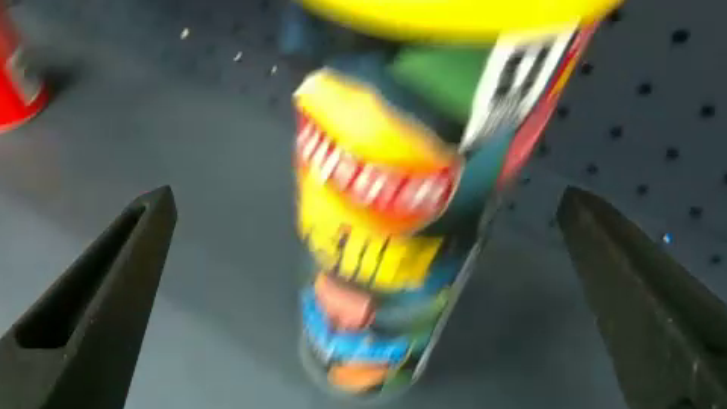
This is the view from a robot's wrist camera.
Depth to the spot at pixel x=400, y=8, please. 0.08 m
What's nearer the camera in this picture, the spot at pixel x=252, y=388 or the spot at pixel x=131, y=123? The spot at pixel x=252, y=388
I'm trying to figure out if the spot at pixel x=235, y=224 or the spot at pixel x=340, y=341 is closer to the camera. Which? The spot at pixel x=340, y=341
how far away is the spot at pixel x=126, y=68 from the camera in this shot 0.38 m
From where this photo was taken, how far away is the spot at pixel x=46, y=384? 0.07 m
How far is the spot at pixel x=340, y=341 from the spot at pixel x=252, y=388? 0.08 m
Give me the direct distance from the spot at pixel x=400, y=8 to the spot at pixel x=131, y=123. 0.32 m
